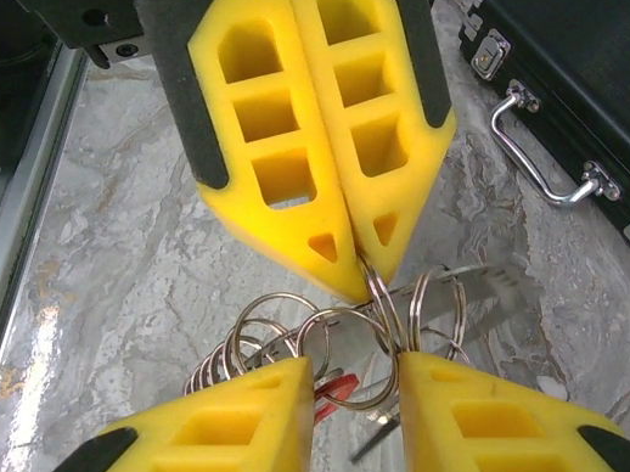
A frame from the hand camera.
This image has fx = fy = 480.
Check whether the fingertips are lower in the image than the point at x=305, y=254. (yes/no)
yes
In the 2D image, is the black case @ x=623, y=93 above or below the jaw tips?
above
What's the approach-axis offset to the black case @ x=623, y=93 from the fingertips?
roughly 299 mm
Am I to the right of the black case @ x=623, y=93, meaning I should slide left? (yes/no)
no
